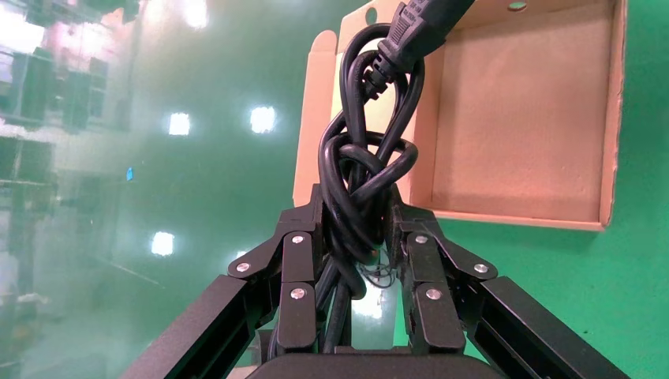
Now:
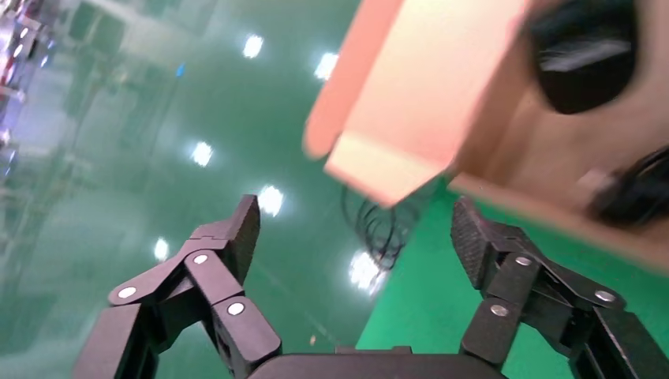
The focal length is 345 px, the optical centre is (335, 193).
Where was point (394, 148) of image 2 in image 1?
hidden
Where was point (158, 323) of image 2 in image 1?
on the gripper
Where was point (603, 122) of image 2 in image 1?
[483, 134]
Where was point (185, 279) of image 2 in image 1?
on the gripper
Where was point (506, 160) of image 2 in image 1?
[436, 176]
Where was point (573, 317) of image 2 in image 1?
on the gripper
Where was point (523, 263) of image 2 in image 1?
on the gripper
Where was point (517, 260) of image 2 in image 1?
on the gripper
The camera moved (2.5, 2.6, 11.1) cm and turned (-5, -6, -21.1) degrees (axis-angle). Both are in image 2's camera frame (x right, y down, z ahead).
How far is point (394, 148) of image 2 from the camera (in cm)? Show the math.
Same point in image 1: hidden, so can't triangulate
Depth ≈ 35.5 cm
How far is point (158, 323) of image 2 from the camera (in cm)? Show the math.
Same point in image 1: it moves with the camera, so can't triangulate
Depth ≈ 10.1 cm
